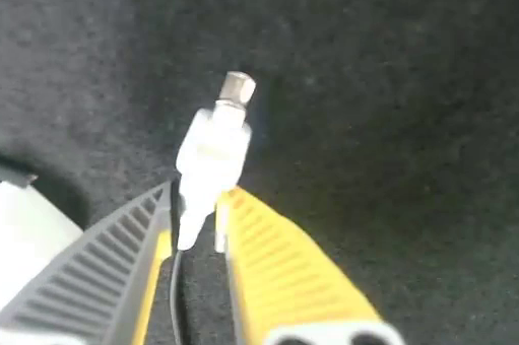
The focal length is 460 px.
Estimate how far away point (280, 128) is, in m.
0.118
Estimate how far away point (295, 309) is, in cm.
8.2
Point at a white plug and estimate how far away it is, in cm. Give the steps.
Pixel: (213, 150)
Endpoints: (178, 150), (241, 171)
Apparent size = √((241 - 178)² + (171 - 150)²) = 66 px
Actual size ≈ 1.6 cm
Depth = focal length · actual size / apparent size = 460 · 1.6 / 66 = 11.2 cm
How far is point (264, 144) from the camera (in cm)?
12.0
